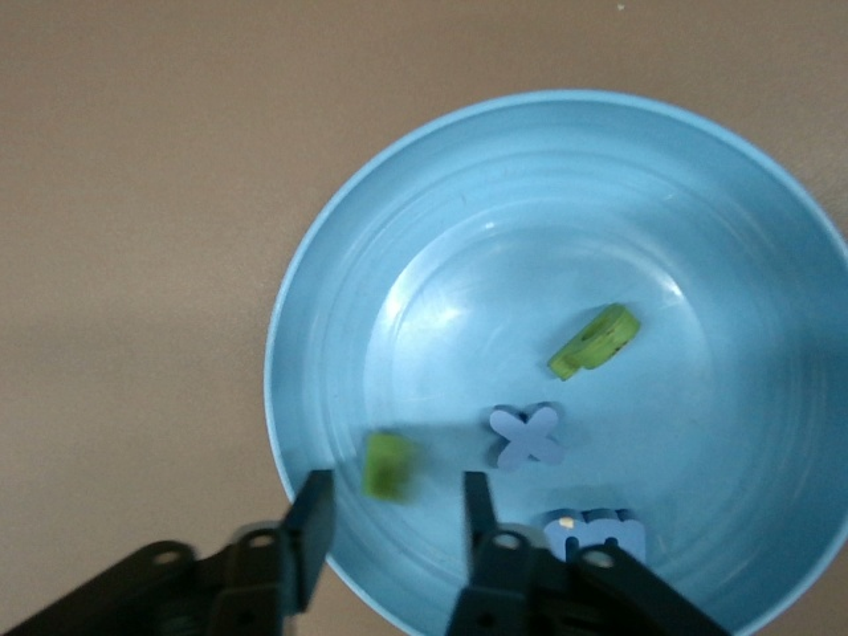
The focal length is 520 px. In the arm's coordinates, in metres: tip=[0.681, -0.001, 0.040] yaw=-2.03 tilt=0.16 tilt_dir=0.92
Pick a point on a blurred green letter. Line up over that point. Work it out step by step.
Blurred green letter: at (387, 467)
Going straight down, the gripper lands at: (416, 477)
Error right in the image ~ -0.010 m
Error up in the image ~ 0.006 m
Image right, in the arm's axes = (cos(yaw), sin(yaw)) = (cos(-2.03), sin(-2.03)) = (-0.443, -0.896)
Image up, in the arm's axes = (-sin(yaw), cos(yaw)) = (0.896, -0.443)
Move = error right * image right + error up * image up = -0.010 * (-0.443, -0.896) + 0.006 * (0.896, -0.443) = (0.010, 0.006) m
New position = tip + move = (0.681, -0.001) + (0.010, 0.006) = (0.691, 0.005) m
Distance to move = sqrt(0.010**2 + 0.006**2) = 0.012 m
Already lined up (within 0.02 m)? 0.012 < 0.02, so yes
